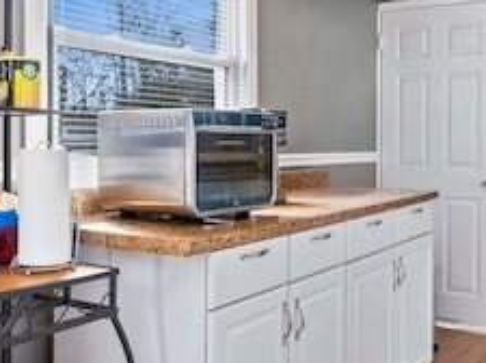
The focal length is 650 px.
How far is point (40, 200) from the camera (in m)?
1.672
